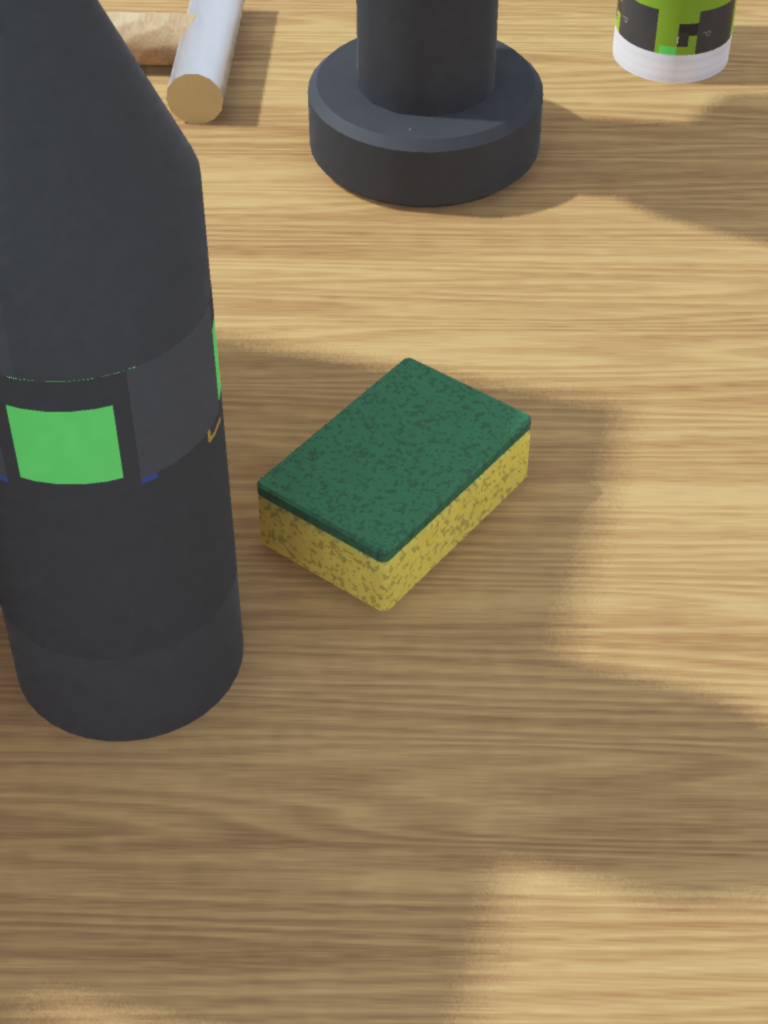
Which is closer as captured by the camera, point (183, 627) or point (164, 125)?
point (164, 125)

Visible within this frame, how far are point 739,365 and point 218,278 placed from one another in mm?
219

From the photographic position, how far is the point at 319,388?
675 mm

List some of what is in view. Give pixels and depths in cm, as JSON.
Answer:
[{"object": "sponge", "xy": [394, 482], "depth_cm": 59.2}]

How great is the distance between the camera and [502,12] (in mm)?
889

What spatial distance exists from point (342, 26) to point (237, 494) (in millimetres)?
347

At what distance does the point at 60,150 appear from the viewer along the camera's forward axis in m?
0.412

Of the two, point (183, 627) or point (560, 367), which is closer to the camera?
point (183, 627)

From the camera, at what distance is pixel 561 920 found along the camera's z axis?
1.651 feet

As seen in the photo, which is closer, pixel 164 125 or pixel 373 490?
pixel 164 125

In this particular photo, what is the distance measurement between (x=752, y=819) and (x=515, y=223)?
0.321 m

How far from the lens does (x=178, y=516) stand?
1.623 feet

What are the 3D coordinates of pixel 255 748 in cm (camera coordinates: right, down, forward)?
(-4.1, 7.5, 54.9)

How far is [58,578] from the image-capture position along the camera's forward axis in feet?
1.637

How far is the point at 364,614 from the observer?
23.21 inches

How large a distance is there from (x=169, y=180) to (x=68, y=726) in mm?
198

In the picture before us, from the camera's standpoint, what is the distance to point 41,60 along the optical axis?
1.324 feet

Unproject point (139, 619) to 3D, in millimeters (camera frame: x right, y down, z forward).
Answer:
(-73, 32, 513)
